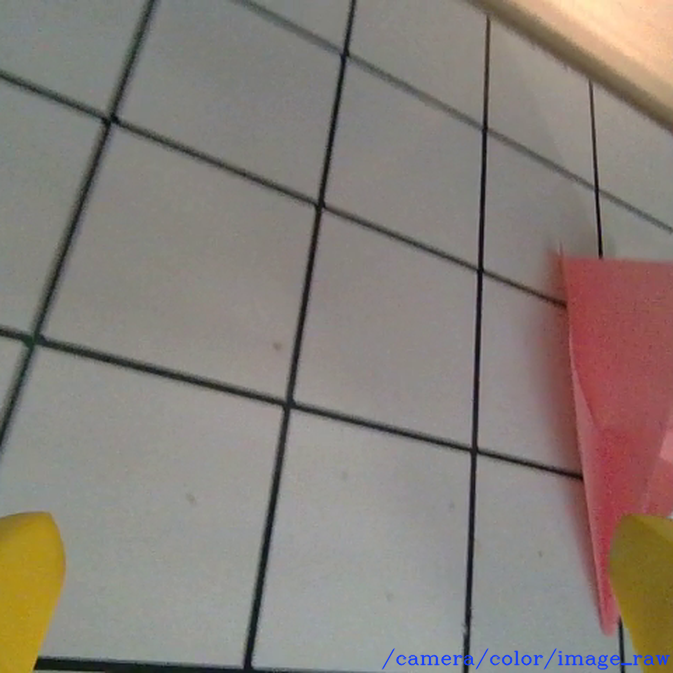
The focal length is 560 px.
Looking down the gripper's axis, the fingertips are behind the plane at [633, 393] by 7.5 in.
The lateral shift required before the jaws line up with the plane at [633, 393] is 6.5 in right.
